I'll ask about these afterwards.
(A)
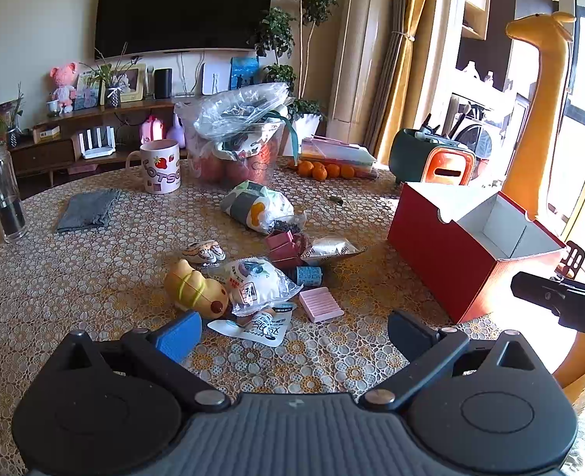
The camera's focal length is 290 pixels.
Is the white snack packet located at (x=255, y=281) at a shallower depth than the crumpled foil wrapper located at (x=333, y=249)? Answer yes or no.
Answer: Yes.
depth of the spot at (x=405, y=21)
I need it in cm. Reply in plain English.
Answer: The depth is 130.3cm.
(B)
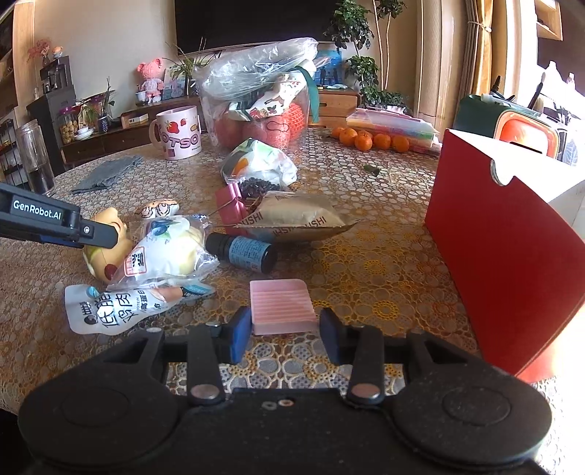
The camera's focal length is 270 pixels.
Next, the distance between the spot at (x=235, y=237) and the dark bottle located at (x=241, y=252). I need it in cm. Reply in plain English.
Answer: roughly 2.0cm
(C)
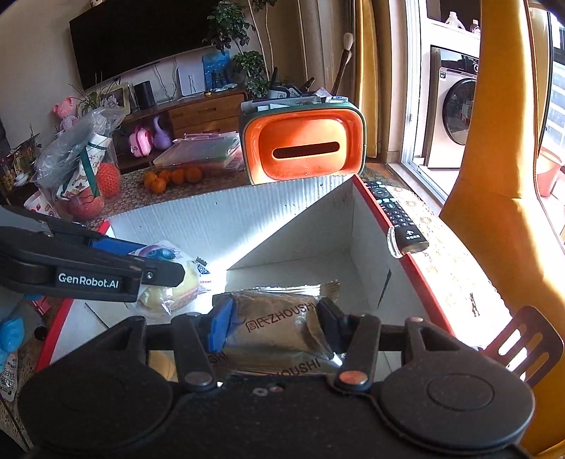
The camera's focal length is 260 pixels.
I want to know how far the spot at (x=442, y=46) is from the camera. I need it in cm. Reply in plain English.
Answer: Looks like 98.5cm.
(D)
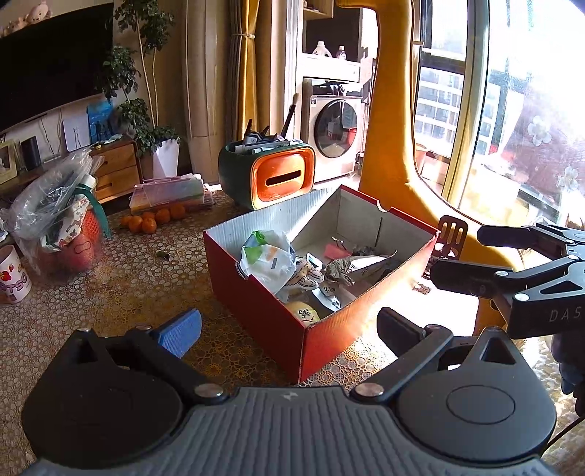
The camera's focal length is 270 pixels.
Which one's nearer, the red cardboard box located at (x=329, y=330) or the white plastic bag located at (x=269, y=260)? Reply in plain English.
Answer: The red cardboard box is in front.
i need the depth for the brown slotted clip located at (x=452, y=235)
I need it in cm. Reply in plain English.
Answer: The depth is 43.6cm.
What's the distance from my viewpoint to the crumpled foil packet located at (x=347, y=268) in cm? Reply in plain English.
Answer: Roughly 37.2cm from the viewpoint.
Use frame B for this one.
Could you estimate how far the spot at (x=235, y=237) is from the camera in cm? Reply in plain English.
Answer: Depth: 22.6cm.
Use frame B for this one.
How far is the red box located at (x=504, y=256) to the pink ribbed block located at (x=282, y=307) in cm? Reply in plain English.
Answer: The distance is about 14.6cm.
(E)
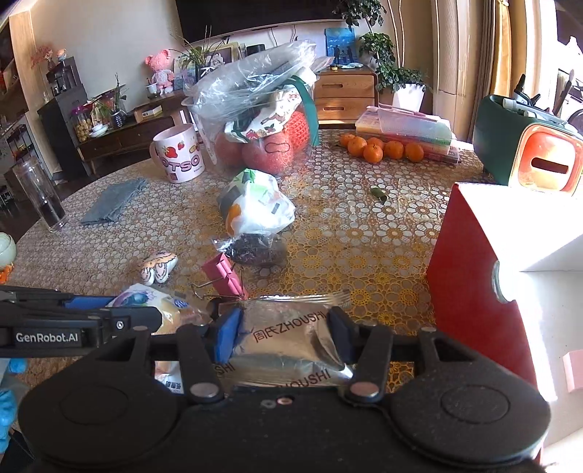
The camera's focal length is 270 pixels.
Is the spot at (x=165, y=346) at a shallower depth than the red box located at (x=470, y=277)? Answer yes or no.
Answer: Yes.
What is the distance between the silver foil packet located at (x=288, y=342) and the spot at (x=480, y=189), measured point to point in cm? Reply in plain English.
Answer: That's roughly 19.5cm.
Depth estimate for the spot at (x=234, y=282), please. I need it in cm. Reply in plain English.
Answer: Somewhere near 23.5cm.
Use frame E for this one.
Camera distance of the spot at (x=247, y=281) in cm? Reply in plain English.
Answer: It's roughly 28.6cm from the lens.
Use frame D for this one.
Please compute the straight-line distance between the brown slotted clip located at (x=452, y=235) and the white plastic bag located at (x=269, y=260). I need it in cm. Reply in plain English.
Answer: 33.6cm
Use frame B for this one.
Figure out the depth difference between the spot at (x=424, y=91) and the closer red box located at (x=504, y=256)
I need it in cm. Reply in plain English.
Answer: The spot at (x=424, y=91) is 121.7cm farther back.
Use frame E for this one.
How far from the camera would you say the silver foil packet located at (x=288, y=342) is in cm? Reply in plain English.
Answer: Looks like 11.5cm.
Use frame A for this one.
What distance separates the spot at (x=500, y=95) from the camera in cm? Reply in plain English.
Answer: It's 169.4cm away.
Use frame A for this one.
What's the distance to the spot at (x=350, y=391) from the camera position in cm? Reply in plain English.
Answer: Looks like 25.3cm.
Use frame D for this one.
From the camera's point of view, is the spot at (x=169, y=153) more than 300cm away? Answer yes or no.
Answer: No.
